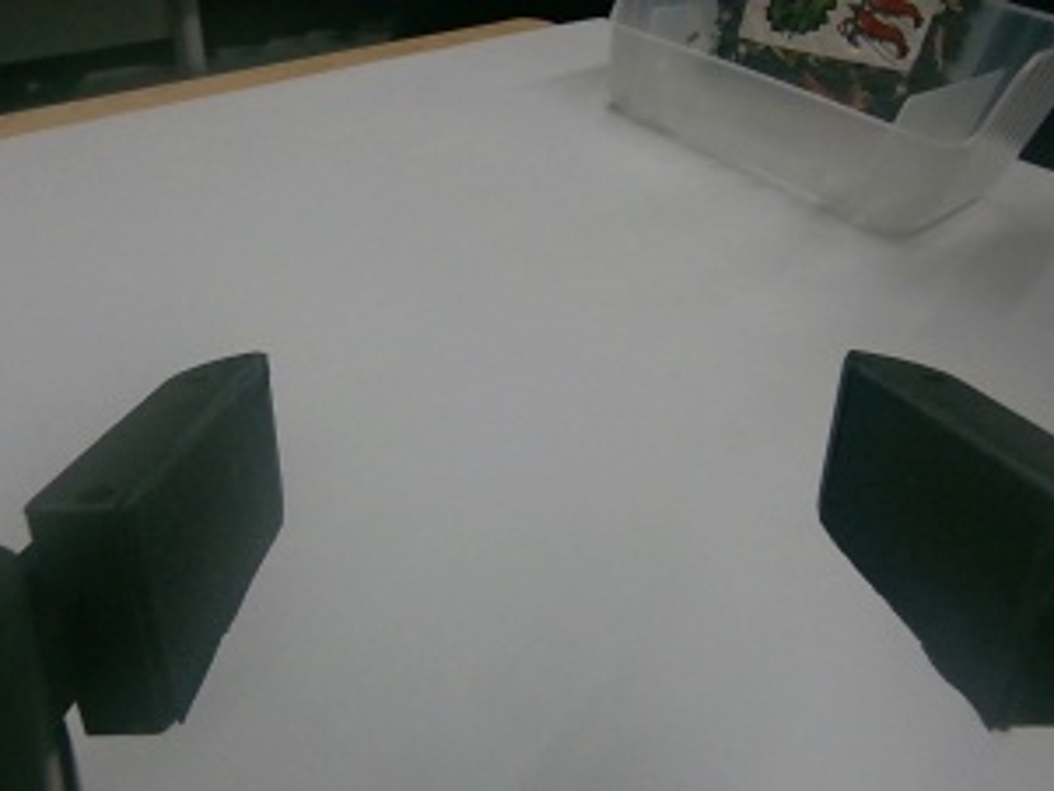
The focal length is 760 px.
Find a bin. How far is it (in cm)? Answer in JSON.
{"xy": [849, 127], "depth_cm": 37.7}
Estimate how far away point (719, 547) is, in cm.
22.4
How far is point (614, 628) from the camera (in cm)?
19.9
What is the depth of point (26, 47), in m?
1.502
